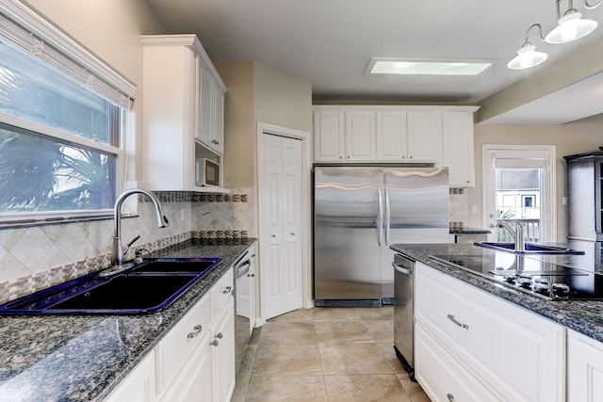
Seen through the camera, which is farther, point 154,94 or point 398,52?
point 398,52

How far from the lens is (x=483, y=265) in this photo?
4.77ft

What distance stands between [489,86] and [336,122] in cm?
194

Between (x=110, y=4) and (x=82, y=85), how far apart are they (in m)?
0.56

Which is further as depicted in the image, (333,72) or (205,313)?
(333,72)

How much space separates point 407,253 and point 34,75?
2154 mm

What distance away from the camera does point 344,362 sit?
7.31 feet

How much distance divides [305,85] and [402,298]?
253cm

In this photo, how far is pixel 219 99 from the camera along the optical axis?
2.58 metres

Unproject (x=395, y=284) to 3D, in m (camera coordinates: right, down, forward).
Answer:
(0.71, 0.64, 2.21)

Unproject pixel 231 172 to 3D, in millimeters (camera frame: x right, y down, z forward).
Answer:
(-698, -281, 2887)

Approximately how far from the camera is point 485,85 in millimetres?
3578

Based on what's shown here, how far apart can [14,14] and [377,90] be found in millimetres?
3481

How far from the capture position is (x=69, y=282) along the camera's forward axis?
4.13ft

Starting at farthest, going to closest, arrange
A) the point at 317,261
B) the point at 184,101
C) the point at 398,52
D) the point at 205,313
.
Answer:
the point at 317,261
the point at 398,52
the point at 184,101
the point at 205,313

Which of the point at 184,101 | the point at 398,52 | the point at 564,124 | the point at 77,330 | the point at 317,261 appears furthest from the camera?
the point at 564,124

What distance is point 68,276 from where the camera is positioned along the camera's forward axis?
4.25 ft

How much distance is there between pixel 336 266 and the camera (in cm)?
336

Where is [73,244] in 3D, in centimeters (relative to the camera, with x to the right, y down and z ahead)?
(-105, 20, 134)

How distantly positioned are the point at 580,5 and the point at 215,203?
3343mm

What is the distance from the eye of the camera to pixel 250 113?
9.50 ft

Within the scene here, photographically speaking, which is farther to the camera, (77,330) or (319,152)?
(319,152)

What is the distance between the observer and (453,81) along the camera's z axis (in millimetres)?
3439
